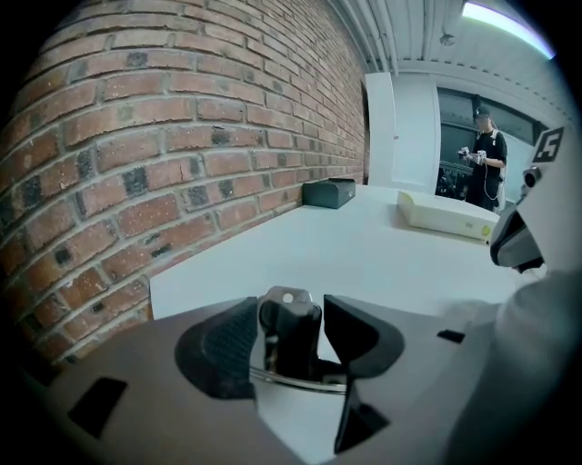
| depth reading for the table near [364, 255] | 21.8 cm. |
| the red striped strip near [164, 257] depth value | Not in frame. |
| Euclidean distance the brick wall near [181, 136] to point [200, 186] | 10.2 cm. |
